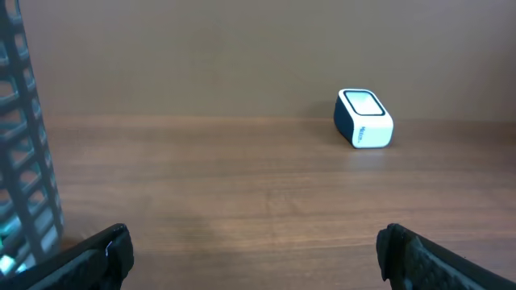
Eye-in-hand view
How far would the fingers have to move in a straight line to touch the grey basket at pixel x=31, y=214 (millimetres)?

212 mm

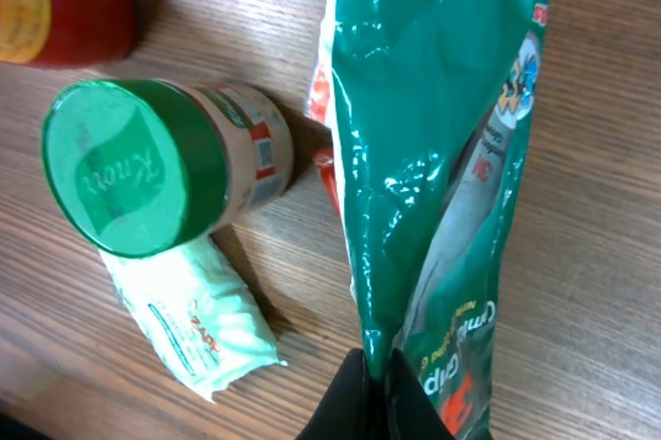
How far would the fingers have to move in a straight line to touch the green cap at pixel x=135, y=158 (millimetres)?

113 mm

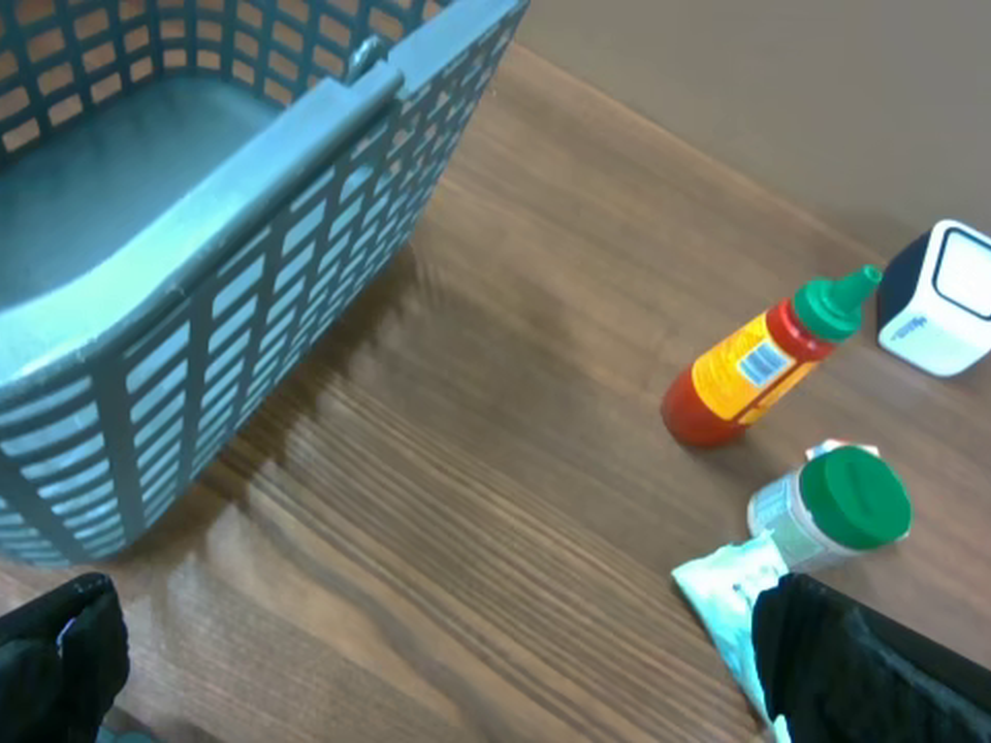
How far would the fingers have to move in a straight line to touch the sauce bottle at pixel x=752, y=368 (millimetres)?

397 mm

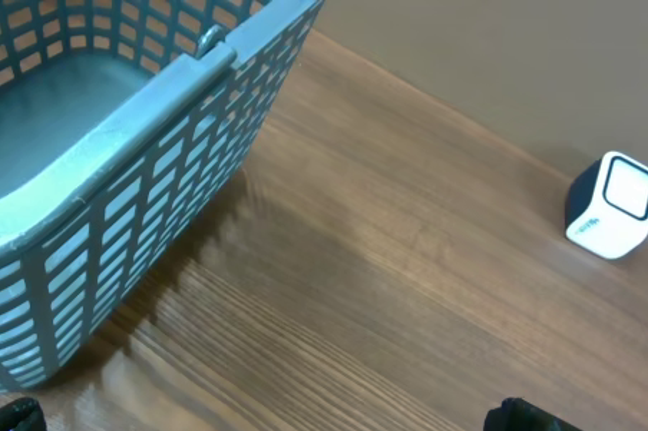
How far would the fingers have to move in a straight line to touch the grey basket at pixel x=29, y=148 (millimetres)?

439 mm

